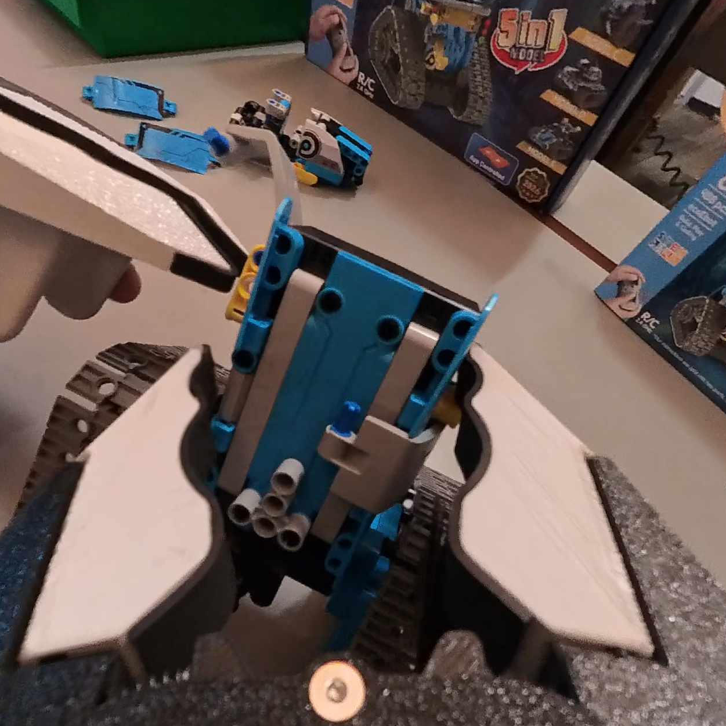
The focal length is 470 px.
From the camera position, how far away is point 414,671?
0.119 m

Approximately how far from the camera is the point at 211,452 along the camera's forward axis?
0.103m

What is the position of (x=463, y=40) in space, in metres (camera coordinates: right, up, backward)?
(0.082, 0.268, -0.418)

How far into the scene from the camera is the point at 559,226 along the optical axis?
1.477ft

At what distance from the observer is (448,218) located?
41.2cm

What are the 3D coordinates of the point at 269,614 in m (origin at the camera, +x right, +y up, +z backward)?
(-0.040, -0.106, -0.187)

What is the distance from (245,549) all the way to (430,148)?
0.447 meters

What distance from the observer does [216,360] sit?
260 mm

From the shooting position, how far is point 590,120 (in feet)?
1.272

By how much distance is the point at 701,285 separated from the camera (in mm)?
340

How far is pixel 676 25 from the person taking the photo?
1.113ft

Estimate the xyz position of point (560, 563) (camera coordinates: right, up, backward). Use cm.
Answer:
(2.9, -3.0, -6.9)

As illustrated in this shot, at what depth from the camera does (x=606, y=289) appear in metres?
0.387
